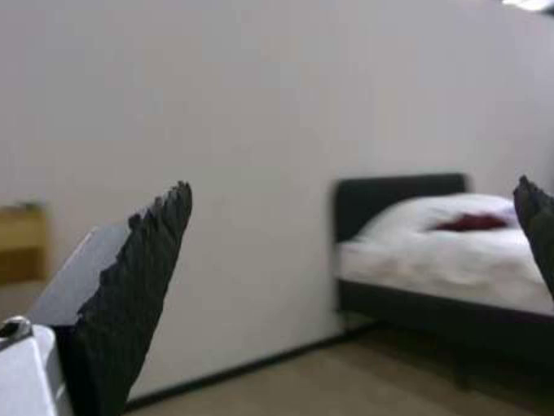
I'd like to know which is nearer the camera: the surface at (280, 374) or the bed @ (459, 256). The bed @ (459, 256).
Which lies at a shorter distance from the camera: the surface at (488, 225) or the surface at (477, 25)? The surface at (488, 225).
Determine whether the surface at (483, 275) or the surface at (314, 326) is closer to the camera. The surface at (483, 275).
Would you say the surface at (469, 241) or the surface at (231, 204) is farther from the camera? The surface at (231, 204).
